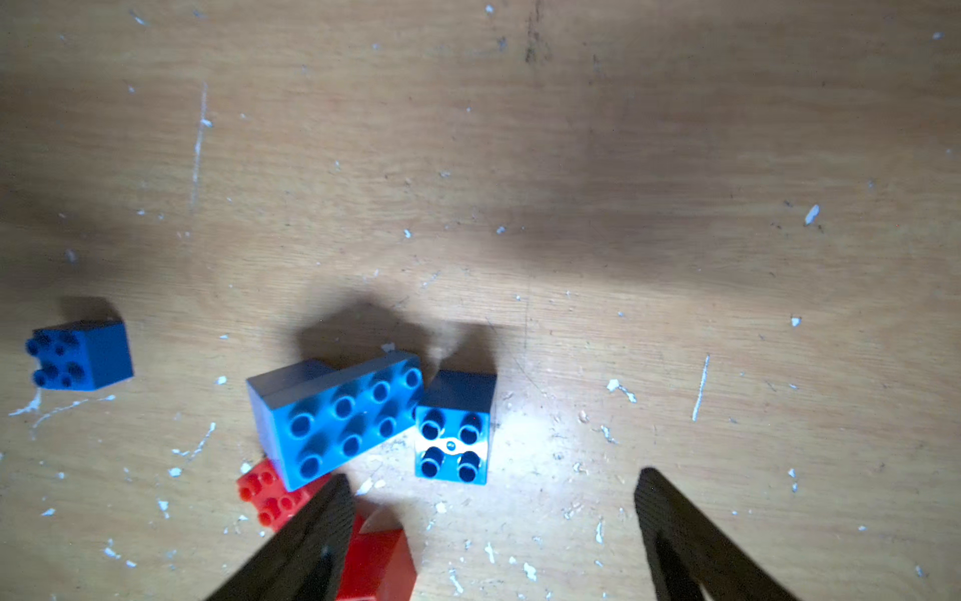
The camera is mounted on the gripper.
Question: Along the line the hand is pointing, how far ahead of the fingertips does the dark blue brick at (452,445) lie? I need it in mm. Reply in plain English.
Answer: Measured along the approach axis, the fingertips are short of the dark blue brick at (452,445) by 37 millimetres.

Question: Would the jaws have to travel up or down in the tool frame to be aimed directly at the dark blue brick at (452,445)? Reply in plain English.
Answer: To aim directly at the dark blue brick at (452,445), the end effector must shift, in its own frame, down.

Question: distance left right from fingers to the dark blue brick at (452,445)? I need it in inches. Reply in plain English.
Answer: The off-center distance of the dark blue brick at (452,445) from the gripper centerline is 0.6 inches left.

